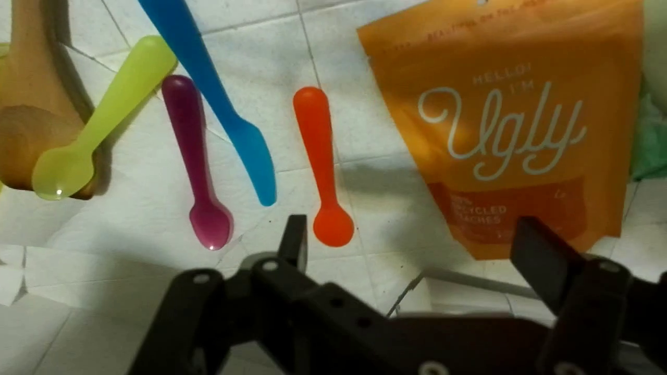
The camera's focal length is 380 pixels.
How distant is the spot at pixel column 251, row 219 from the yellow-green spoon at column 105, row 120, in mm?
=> A string stretched from the yellow-green spoon at column 105, row 120 to the spot at pixel column 251, row 219 would measure 131 mm.
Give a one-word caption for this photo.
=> Utensils
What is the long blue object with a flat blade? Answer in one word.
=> Knife
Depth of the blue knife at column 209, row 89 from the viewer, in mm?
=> The camera sees the blue knife at column 209, row 89 at a depth of 245 mm.
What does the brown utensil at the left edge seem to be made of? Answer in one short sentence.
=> It seems to be made of wood.
